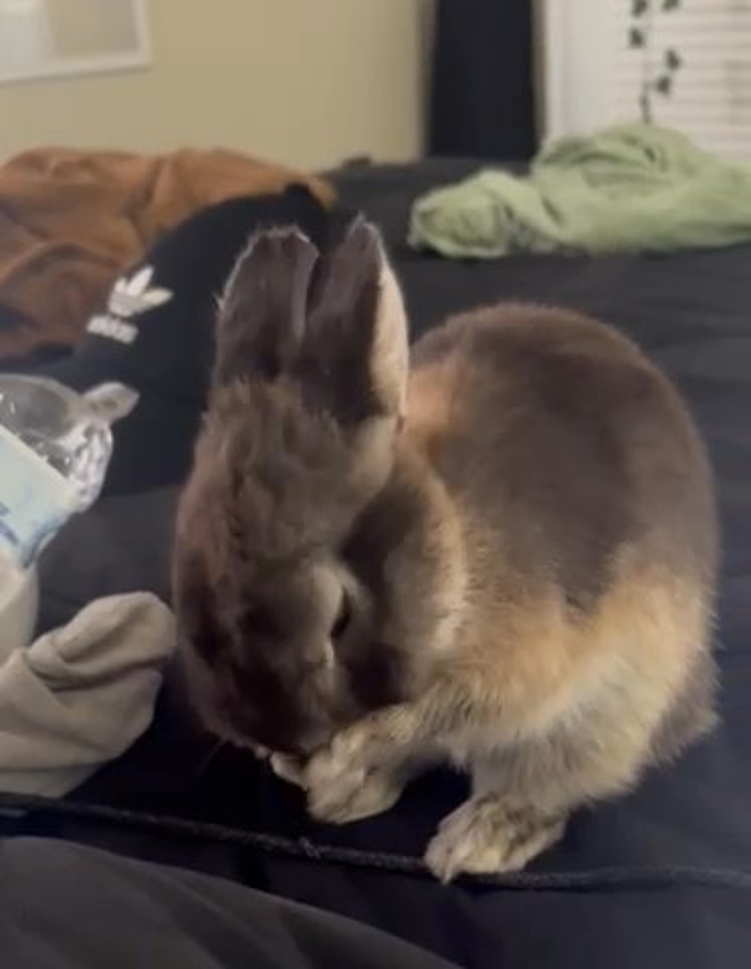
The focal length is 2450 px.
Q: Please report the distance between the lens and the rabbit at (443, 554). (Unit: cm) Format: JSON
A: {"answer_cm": 83.3}
